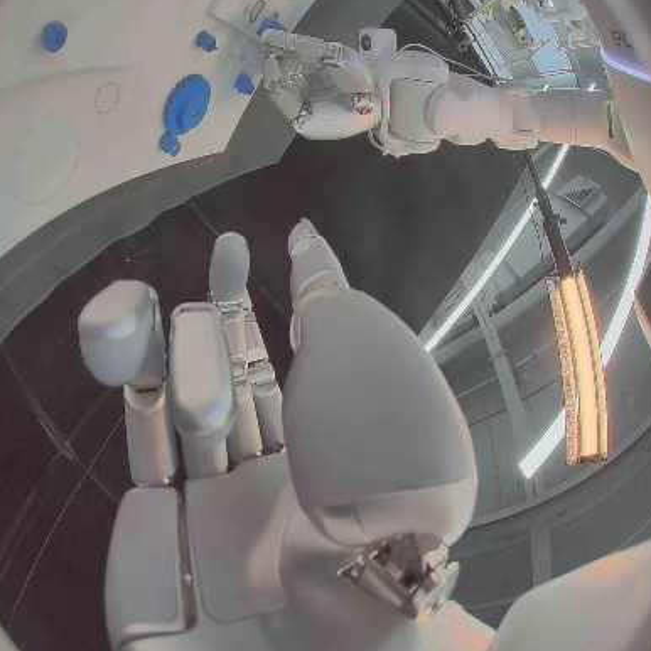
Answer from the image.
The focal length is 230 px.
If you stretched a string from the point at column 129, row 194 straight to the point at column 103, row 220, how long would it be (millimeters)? 44
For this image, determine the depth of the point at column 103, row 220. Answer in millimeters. 183
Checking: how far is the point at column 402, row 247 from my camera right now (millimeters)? 1140
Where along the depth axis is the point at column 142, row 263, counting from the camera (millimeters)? 551
